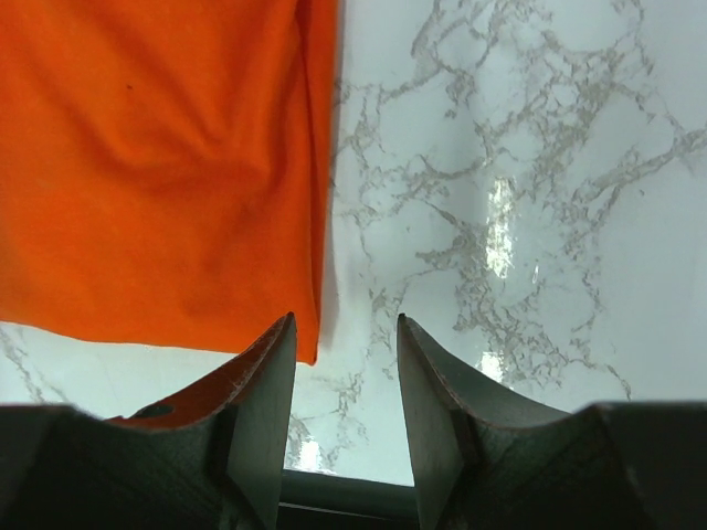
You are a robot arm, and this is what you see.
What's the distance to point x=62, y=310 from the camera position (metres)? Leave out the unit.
0.192
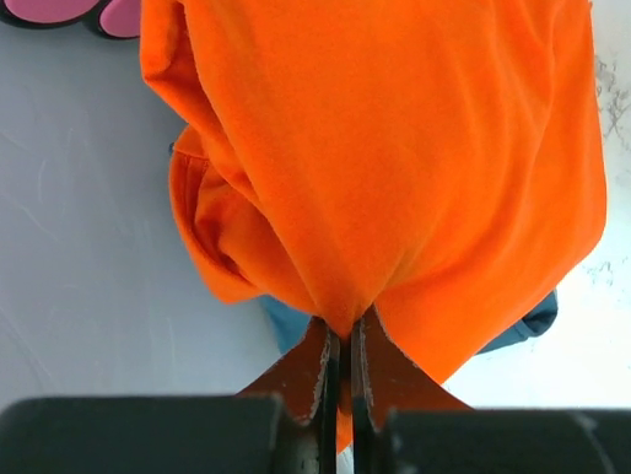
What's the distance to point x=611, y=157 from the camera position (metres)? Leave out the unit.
0.300
